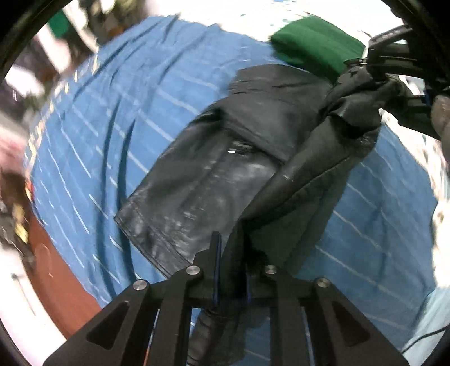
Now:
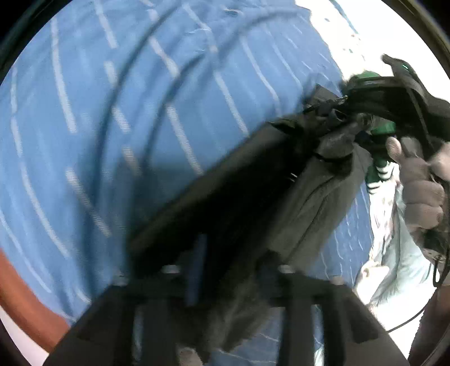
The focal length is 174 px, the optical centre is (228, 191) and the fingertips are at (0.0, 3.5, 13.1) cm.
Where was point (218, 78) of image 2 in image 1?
[149, 122]
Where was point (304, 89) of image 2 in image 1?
[222, 86]
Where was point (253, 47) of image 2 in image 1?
[168, 88]
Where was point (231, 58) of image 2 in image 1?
[154, 106]
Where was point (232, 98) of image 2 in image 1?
[160, 128]
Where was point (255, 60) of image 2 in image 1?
[172, 96]
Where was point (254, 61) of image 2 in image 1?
[170, 97]
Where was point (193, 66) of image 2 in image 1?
[133, 127]
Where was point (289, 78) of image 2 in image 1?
[204, 89]
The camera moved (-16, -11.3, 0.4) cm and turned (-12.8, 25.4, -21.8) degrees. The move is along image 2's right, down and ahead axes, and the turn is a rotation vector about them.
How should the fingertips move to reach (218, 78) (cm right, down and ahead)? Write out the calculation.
In image 1: (149, 122)
Lens distortion: too large to triangulate
Depth by eye ≈ 15.8 cm
Right of the camera ≈ -1.1 cm
Down from the camera ≈ -12.2 cm
From the fingertips = (right, down, depth) - fingertips = (-1.1, -12.2, 15.8) - (0.0, 3.5, 13.1) = (-1.1, -15.7, 2.7) cm
Would the fingertips close on that exact spot? no
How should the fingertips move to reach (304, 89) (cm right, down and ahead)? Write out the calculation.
In image 1: (222, 86)
Lens distortion: too large to triangulate
Depth by eye ≈ 22.5 cm
Right of the camera ≈ 12.4 cm
Down from the camera ≈ -16.6 cm
From the fingertips = (right, down, depth) - fingertips = (12.4, -16.6, 22.5) - (0.0, 3.5, 13.1) = (12.4, -20.1, 9.4) cm
Would the fingertips close on that exact spot? no
